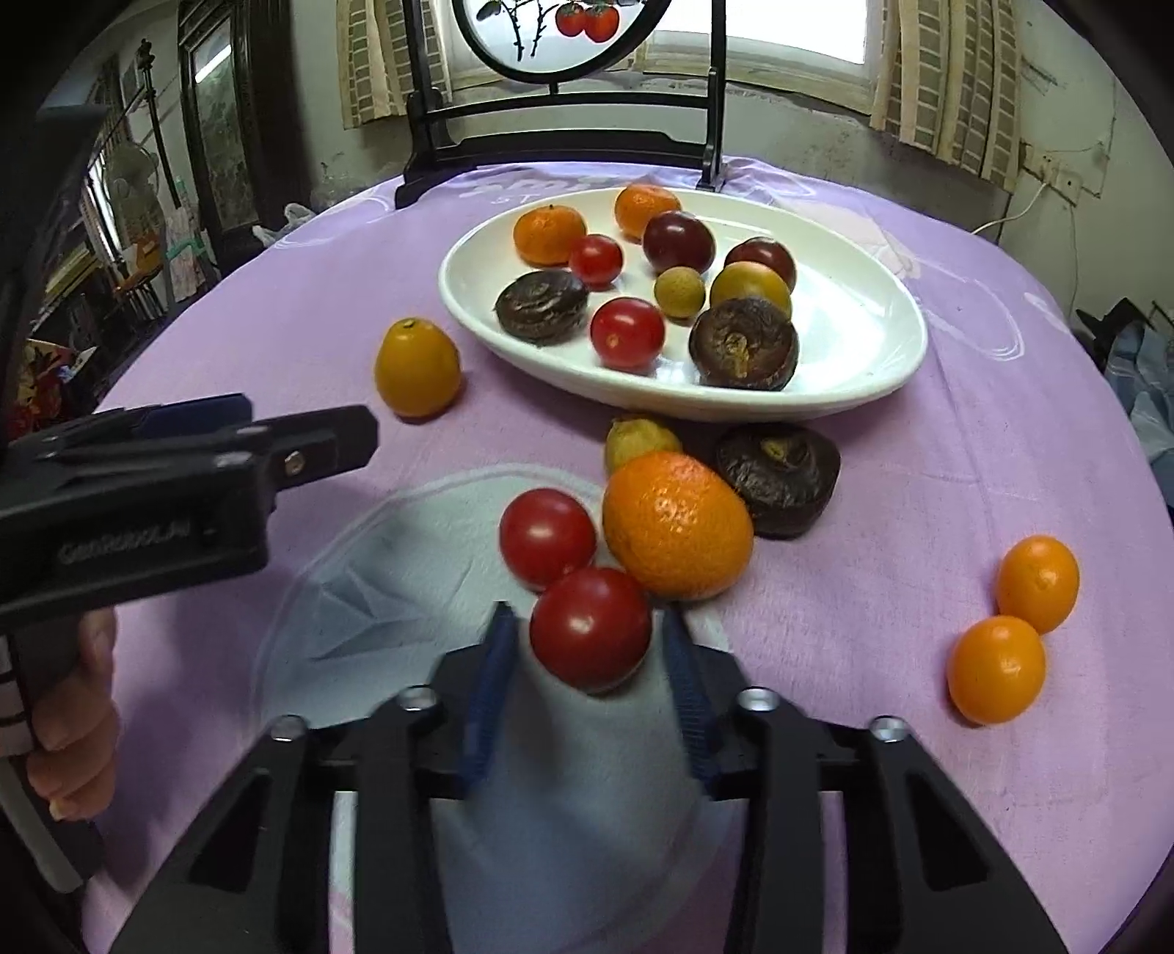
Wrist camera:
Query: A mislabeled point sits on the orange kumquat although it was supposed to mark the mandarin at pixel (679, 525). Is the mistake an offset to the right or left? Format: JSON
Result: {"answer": "left"}
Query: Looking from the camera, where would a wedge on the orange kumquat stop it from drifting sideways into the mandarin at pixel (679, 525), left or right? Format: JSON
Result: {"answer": "right"}
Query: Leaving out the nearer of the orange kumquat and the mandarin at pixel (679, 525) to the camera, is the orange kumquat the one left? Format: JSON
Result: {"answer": "yes"}
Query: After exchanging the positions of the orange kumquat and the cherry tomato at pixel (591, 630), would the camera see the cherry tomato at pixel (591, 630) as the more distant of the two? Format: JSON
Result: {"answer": "yes"}
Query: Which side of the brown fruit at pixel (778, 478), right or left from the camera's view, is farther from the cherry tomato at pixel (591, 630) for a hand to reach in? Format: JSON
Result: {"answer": "right"}
